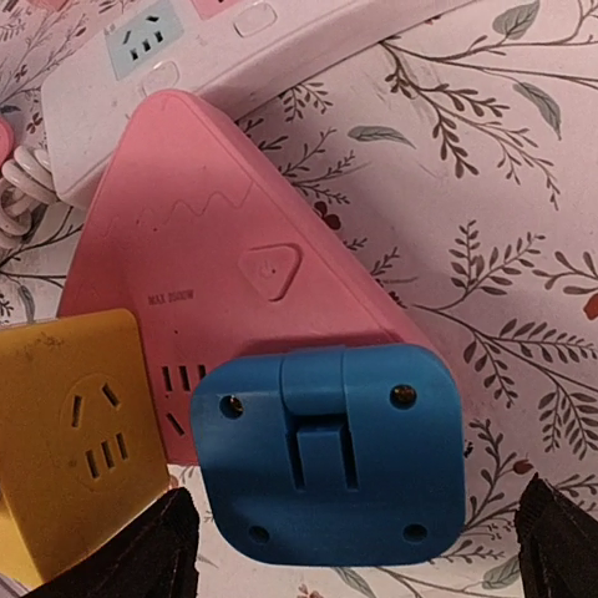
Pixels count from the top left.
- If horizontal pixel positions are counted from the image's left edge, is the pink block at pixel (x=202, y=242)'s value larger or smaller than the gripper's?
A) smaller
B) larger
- A) smaller
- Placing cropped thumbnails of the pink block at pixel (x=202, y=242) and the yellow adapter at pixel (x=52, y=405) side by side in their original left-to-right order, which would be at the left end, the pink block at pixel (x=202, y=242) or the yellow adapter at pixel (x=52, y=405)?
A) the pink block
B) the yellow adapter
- B) the yellow adapter
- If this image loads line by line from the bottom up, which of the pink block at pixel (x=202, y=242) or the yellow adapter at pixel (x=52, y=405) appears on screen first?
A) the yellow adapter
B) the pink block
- A) the yellow adapter
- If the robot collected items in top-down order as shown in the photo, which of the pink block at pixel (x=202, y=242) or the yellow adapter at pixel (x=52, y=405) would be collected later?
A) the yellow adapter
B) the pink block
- A) the yellow adapter
